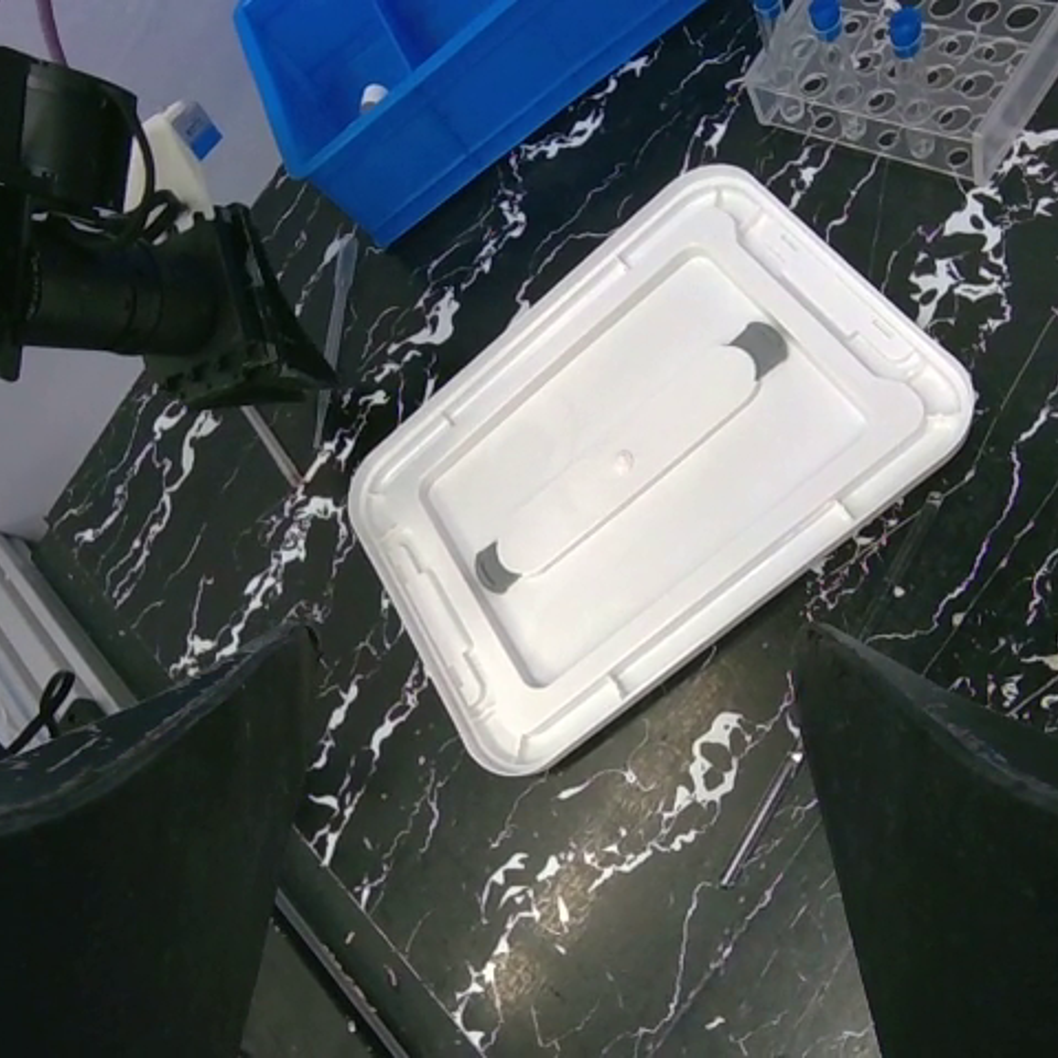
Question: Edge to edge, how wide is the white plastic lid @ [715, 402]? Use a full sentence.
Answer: The width across the white plastic lid @ [715, 402] works out to 29 centimeters.

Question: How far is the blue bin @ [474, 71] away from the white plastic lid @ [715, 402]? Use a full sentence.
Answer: Measured in 3D, the distance from the blue bin @ [474, 71] to the white plastic lid @ [715, 402] is 25 centimeters.

